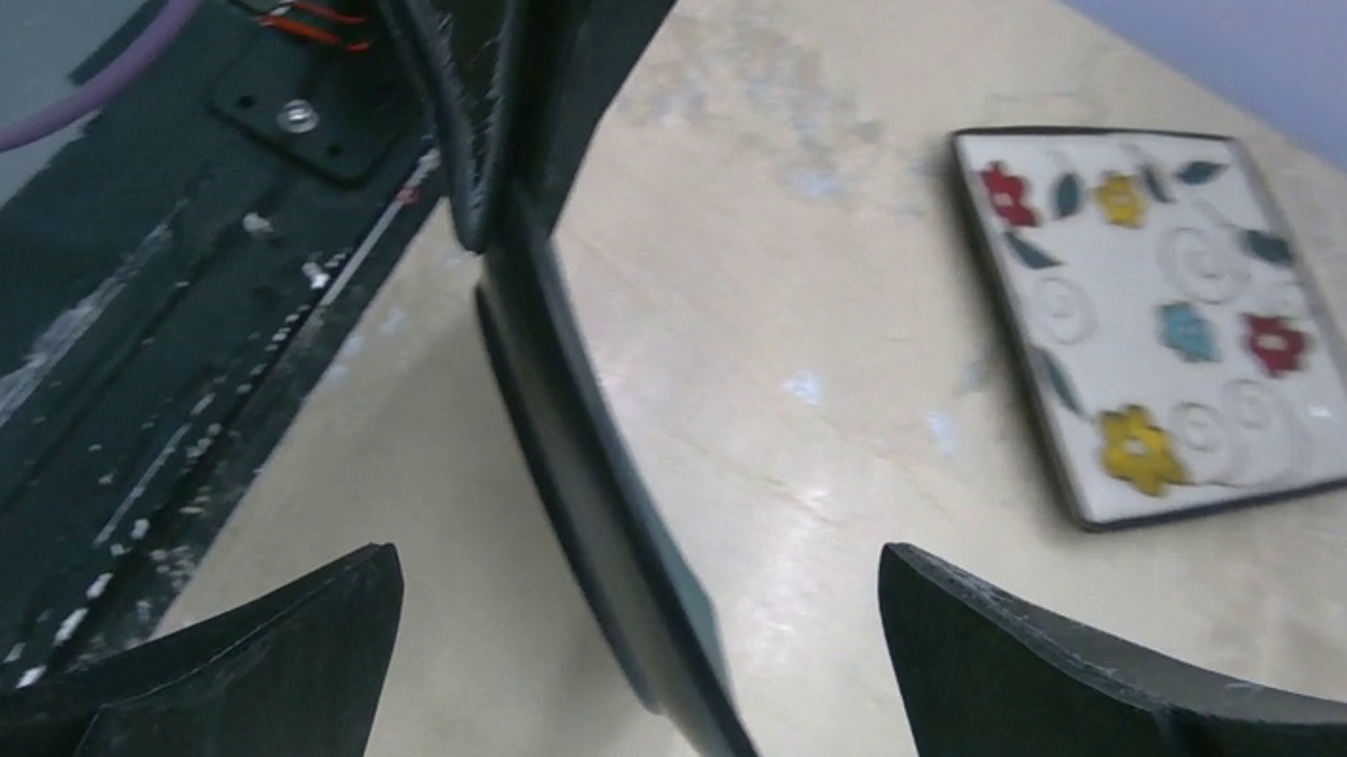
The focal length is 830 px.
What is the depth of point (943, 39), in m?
0.484
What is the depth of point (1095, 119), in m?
0.495
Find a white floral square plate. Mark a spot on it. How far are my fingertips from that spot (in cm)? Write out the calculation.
Where the fingertips would meet: pixel (637, 557), depth ≈ 14.6 cm
White floral square plate: pixel (1196, 397), depth ≈ 42.2 cm
Ahead = object depth − fingertip depth = 42.2 − 14.6 = 27.6 cm
Right of the fingertips ≈ 28.2 cm
Down from the fingertips ≈ -1.2 cm
Distance = √(ahead² + right² + down²) = √(27.6² + 28.2² + (-1.2)²) = 39.5 cm
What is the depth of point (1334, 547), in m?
0.428
